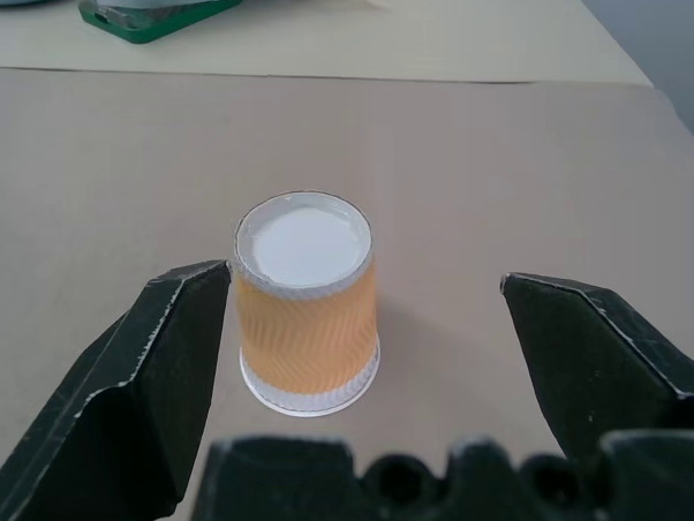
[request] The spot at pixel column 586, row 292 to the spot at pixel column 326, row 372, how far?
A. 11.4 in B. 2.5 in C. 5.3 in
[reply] C. 5.3 in
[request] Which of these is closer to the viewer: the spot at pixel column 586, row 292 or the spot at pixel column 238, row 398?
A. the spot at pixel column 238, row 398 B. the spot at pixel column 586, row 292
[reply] B. the spot at pixel column 586, row 292
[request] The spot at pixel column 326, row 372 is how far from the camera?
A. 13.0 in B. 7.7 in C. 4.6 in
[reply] B. 7.7 in
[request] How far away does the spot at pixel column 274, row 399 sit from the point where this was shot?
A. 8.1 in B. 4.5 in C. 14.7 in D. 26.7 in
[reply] A. 8.1 in
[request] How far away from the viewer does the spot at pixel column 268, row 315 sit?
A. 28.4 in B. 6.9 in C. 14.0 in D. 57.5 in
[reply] B. 6.9 in
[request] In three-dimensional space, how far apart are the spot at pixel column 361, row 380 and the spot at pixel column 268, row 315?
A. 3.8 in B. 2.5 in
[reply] B. 2.5 in
